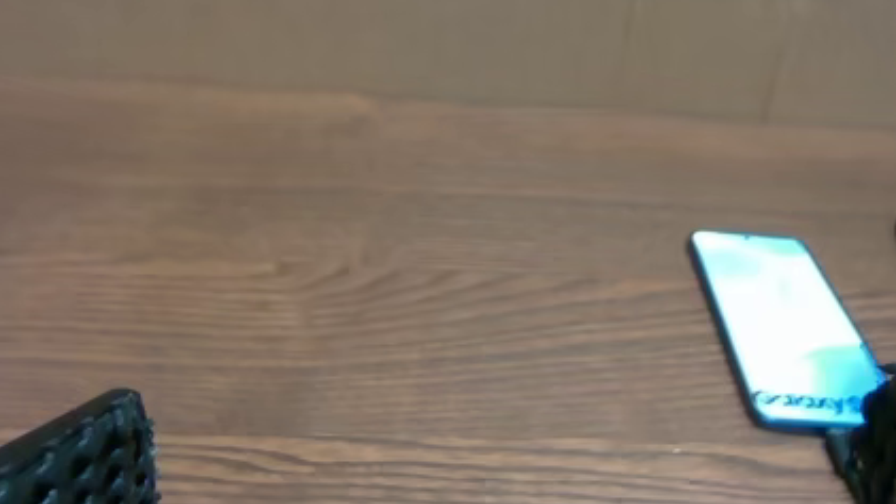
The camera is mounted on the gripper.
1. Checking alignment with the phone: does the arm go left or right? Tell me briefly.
For the phone, it's right.
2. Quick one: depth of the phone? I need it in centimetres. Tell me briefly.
Close to 34.9 cm.
